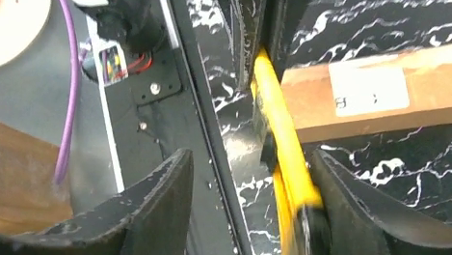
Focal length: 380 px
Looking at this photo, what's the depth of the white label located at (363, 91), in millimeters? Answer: 412 mm from the camera.
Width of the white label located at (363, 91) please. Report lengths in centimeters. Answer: Something like 5.0 cm.
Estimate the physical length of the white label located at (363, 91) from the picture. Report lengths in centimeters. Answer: Probably 7.9 cm.
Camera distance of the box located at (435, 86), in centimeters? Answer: Looks like 40.1 cm.
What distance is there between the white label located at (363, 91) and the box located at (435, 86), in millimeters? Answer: It comes to 75 mm.
